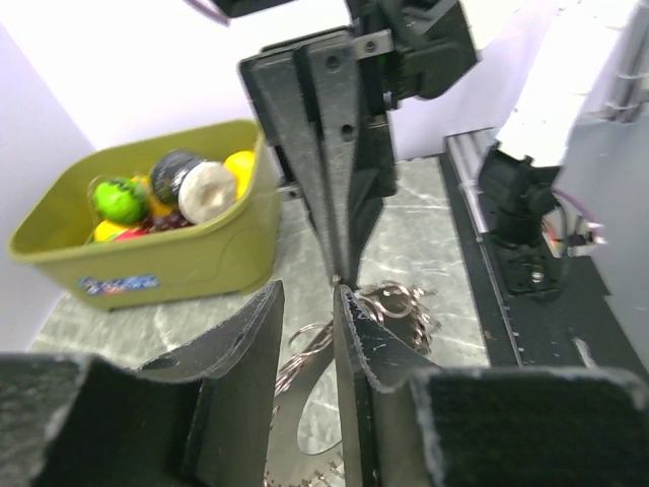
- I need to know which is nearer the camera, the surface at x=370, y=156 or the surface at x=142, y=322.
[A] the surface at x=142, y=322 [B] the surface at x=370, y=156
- B
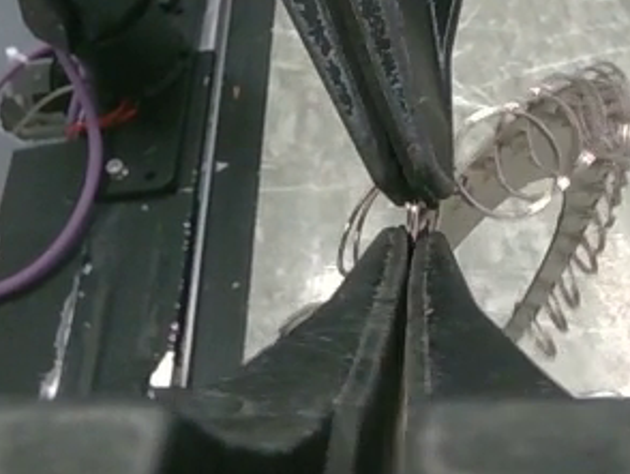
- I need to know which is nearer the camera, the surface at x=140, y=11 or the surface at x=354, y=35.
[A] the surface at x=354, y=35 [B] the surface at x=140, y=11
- A
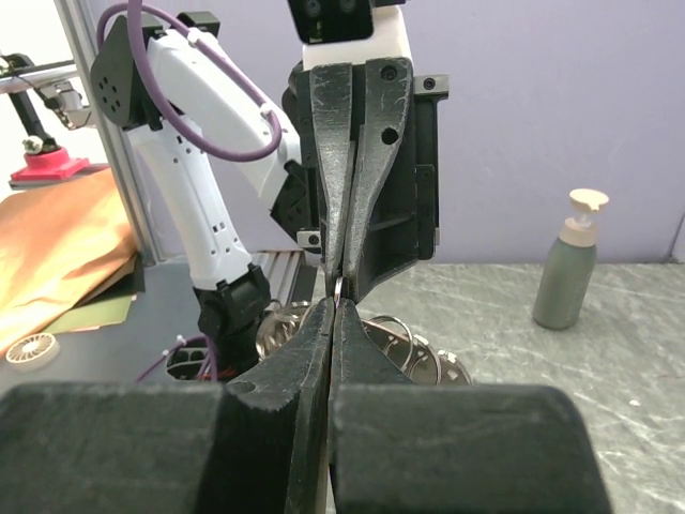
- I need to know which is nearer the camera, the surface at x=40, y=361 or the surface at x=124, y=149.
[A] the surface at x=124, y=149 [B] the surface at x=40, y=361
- B
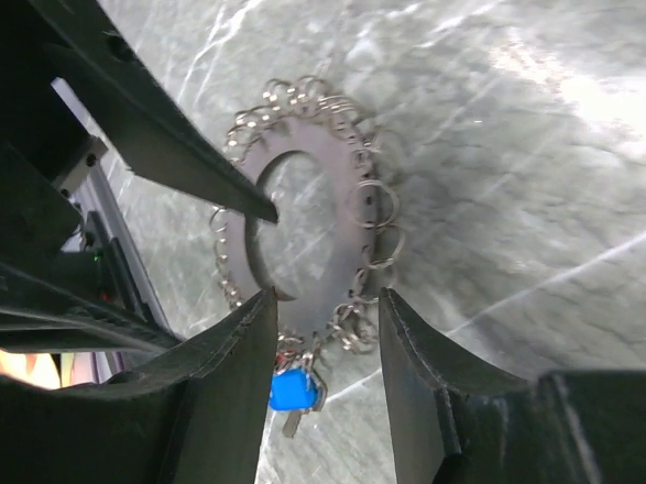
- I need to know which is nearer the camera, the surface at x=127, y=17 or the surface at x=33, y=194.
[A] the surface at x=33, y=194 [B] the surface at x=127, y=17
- A
